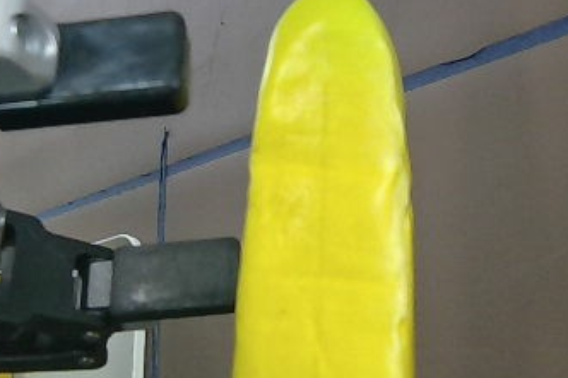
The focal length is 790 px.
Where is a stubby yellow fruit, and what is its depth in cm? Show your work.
Position in the image: (322, 368)
Edges: (240, 279), (413, 279)
Apparent size = 413 - 240 = 173 px
Actual size ~ 2.8 cm
Distance = focal length * actual size / apparent size = 790 * 2.8 / 173 = 12.8 cm
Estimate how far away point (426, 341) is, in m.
0.435
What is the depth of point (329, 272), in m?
0.125
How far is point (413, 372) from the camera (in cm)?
12.2
